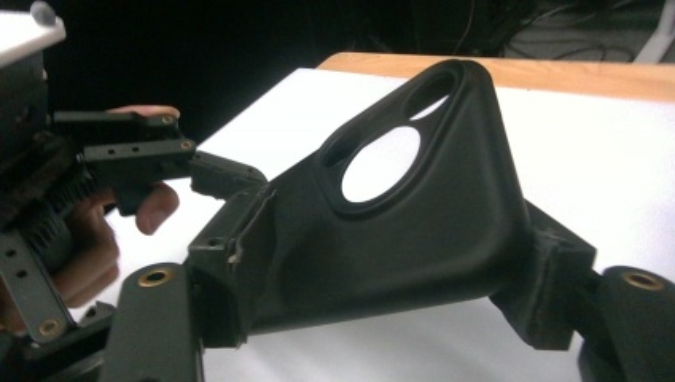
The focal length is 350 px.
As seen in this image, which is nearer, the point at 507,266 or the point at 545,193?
the point at 507,266

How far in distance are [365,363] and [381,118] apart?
0.179 m

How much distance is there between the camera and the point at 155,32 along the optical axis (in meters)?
0.950

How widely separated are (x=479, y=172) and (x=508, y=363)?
172 mm

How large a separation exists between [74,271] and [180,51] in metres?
1.015

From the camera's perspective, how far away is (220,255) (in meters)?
0.071

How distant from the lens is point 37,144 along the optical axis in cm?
14.9

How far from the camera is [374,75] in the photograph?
517 millimetres

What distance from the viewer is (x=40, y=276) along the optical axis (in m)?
0.120

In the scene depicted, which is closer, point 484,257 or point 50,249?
point 484,257

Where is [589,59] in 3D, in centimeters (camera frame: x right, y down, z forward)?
(101.8, -52.5, 138.0)

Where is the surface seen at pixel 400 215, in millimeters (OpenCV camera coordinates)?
(18, 7, 98)

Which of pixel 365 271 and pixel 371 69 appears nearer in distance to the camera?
pixel 365 271

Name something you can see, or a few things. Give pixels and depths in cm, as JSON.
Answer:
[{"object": "case", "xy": [430, 231], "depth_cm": 9.0}]

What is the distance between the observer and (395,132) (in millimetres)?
400

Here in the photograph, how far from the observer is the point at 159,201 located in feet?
0.607

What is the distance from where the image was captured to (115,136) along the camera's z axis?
0.172 m

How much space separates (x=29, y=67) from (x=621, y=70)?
501 millimetres
